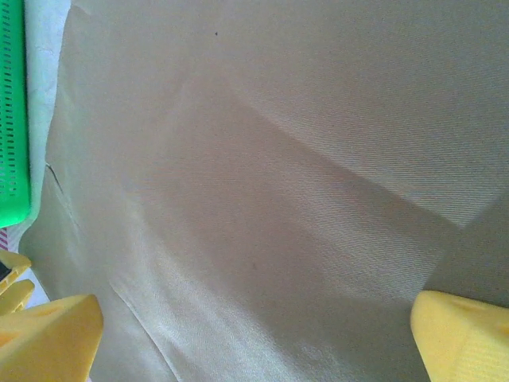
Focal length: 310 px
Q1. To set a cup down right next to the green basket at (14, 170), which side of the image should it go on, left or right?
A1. left

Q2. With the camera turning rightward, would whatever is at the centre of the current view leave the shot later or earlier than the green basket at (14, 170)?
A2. later

